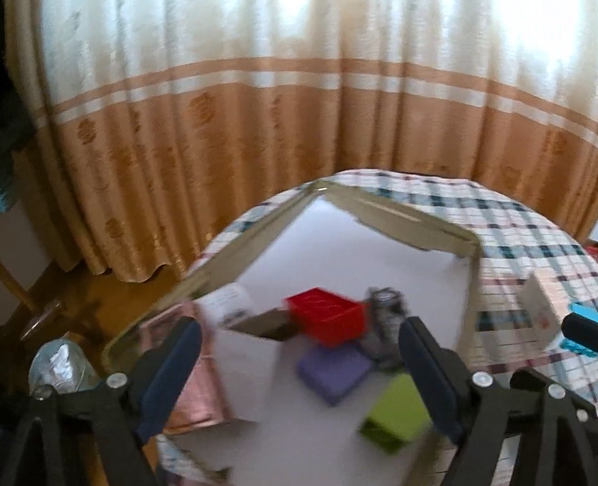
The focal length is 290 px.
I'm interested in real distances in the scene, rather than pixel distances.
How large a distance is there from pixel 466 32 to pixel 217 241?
0.60 m

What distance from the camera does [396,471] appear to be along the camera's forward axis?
0.428 ft

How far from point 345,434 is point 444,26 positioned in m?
0.66

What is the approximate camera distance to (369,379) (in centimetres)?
18.5

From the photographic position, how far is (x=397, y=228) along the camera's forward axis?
0.31 meters

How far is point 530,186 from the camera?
0.64m

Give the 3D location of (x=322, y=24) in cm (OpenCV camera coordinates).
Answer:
(4.6, -43.0, 45.3)

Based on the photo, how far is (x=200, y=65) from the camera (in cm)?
53.7

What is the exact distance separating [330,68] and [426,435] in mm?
596

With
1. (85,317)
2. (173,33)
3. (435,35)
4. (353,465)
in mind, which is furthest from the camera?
(85,317)

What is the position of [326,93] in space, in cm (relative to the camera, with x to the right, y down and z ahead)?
(5.6, -30.8, 54.1)

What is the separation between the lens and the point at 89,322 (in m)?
0.85

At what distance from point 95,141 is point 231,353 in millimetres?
833

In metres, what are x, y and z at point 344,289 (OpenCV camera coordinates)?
(0.041, 0.042, 0.254)

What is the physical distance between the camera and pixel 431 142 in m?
0.56

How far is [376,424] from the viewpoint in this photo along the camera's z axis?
0.13 m

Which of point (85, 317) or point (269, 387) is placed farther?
point (85, 317)

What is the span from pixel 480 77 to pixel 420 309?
1.643 feet

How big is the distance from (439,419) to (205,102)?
0.70 metres

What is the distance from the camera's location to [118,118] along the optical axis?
649mm

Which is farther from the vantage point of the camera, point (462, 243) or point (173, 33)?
point (173, 33)

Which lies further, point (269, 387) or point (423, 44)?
point (423, 44)

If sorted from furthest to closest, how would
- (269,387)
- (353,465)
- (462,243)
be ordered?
(462,243)
(269,387)
(353,465)
